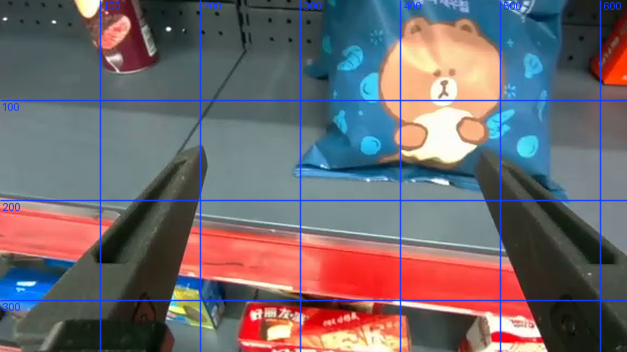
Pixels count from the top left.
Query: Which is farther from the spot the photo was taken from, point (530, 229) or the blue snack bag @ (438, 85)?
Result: The blue snack bag @ (438, 85)
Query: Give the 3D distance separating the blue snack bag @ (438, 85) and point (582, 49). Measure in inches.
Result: ~12.5 inches
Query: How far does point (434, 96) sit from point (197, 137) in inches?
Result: ~8.5 inches
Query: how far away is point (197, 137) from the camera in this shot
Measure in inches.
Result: ~13.1 inches
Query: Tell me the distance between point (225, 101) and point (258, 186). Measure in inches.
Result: ~5.4 inches
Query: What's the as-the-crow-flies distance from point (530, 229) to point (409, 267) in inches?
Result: ~6.6 inches
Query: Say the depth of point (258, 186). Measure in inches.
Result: ~11.3 inches
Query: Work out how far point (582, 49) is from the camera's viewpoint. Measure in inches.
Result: ~16.6 inches
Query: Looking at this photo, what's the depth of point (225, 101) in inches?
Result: ~14.9 inches
